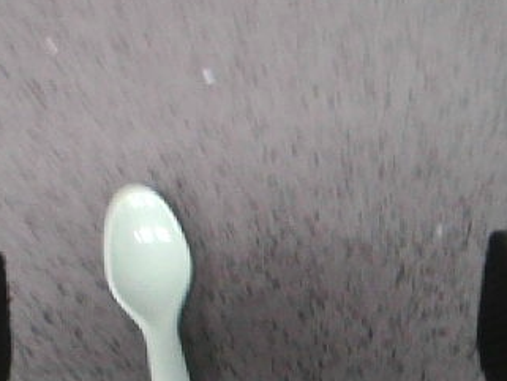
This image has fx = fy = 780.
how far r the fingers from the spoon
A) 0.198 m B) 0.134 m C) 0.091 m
A) 0.198 m
